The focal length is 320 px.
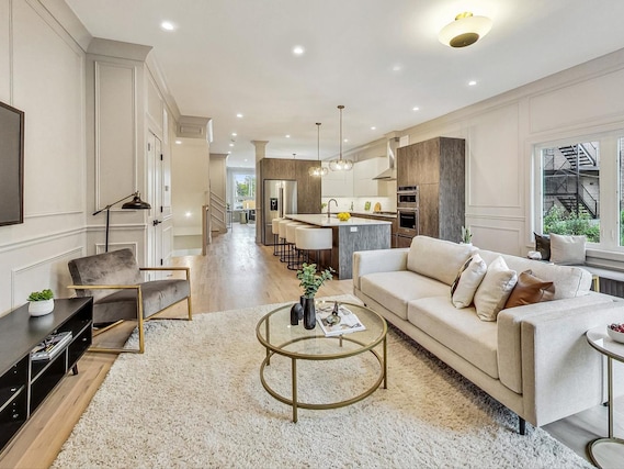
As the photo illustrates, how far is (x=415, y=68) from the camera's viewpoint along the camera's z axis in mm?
4155

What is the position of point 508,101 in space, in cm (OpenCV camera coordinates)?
(313, -211, 496)

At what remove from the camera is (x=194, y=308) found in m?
3.82

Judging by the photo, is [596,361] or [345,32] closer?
[596,361]

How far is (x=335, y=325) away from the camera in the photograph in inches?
87.4

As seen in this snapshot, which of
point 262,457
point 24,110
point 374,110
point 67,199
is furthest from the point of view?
point 374,110

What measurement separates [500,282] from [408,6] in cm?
251

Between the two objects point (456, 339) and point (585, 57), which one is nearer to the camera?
point (456, 339)

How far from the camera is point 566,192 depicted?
172 inches

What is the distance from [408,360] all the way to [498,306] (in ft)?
2.63

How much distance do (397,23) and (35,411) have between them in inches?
161

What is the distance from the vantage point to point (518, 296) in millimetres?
1991

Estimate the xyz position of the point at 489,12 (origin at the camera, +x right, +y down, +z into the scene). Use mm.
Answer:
(1631, -2025, 2863)

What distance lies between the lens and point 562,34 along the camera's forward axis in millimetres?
3214

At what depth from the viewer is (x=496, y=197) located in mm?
5338

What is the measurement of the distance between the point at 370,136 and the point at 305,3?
583 cm

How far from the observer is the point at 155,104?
4513 mm

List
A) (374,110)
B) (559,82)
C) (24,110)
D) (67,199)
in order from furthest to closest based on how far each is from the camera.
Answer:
(374,110) > (559,82) > (67,199) > (24,110)

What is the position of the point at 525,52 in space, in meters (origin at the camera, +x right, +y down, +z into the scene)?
(2.48, -2.11, 3.61)

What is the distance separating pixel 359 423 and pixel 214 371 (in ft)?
3.77

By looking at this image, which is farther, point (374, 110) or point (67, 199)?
point (374, 110)

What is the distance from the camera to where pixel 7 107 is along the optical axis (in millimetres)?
2218

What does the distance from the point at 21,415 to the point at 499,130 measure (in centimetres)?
636
